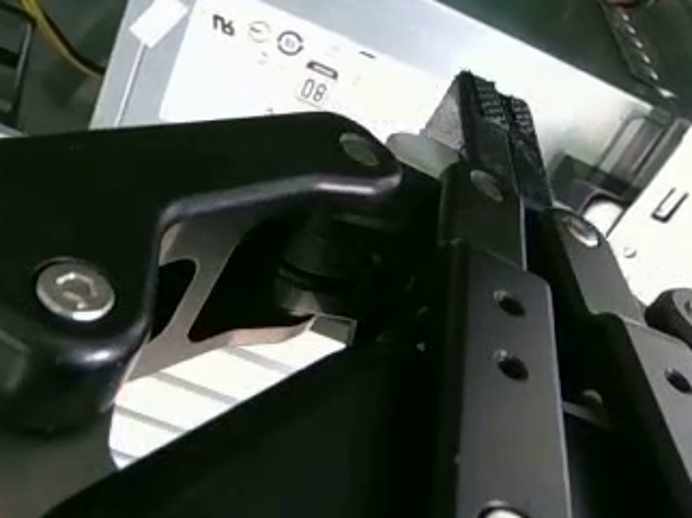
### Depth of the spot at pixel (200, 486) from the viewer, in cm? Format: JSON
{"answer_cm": 7}

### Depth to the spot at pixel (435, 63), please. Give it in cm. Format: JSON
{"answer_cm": 21}

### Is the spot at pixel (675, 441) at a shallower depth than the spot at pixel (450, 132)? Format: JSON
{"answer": true}

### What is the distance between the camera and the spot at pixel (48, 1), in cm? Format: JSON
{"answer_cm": 33}

